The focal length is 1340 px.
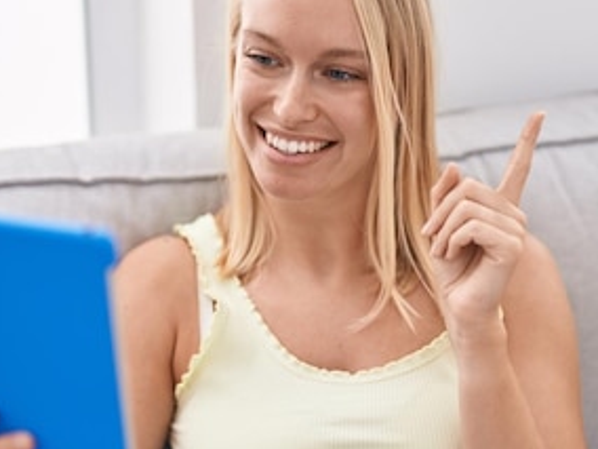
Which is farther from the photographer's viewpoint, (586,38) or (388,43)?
(586,38)

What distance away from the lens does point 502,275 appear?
1.17 meters

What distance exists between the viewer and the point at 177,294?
1331 mm

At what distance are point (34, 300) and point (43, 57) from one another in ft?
3.48

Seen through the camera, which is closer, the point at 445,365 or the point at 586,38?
the point at 445,365

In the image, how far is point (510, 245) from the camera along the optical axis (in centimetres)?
116

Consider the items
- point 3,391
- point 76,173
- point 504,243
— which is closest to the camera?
point 3,391

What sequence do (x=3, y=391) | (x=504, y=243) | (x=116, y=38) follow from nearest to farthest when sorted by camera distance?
(x=3, y=391), (x=504, y=243), (x=116, y=38)

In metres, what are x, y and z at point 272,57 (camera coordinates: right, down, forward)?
(-0.03, -0.16, 1.28)

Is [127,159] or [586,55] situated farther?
[586,55]

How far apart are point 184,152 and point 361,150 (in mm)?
267

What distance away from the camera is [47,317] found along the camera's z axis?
82 cm

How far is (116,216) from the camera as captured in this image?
1411 mm

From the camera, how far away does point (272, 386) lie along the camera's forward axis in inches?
50.2

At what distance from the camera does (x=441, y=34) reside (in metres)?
1.78

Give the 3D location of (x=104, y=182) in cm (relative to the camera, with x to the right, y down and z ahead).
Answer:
(-21, -4, 143)

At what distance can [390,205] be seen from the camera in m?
1.34

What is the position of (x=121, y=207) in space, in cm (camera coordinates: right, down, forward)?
(-19, -2, 142)

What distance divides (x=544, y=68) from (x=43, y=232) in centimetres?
116

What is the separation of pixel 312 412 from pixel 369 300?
0.15m

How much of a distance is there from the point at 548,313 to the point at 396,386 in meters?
0.17

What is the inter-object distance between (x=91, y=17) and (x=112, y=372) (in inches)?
42.6

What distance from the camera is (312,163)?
50.1 inches
